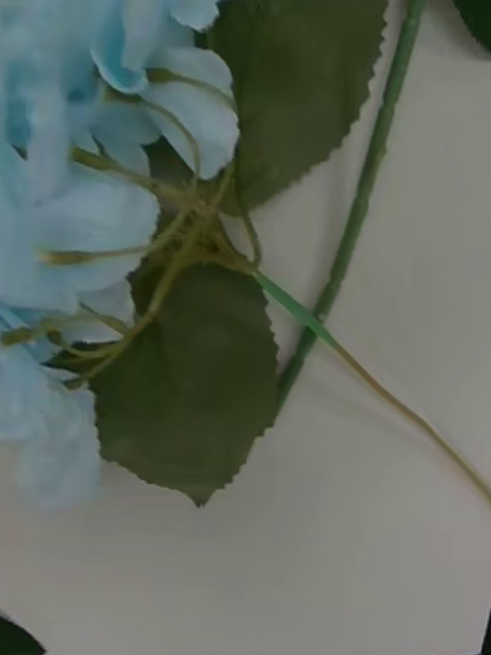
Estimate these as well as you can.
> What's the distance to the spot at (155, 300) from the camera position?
25.2 centimeters
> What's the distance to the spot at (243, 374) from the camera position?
26.4 centimeters
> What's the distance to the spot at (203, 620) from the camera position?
33.0 centimeters
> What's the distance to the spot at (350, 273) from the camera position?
27.6 centimeters
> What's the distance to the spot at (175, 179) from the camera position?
20.6 centimeters
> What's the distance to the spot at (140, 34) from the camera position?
15.4 centimeters
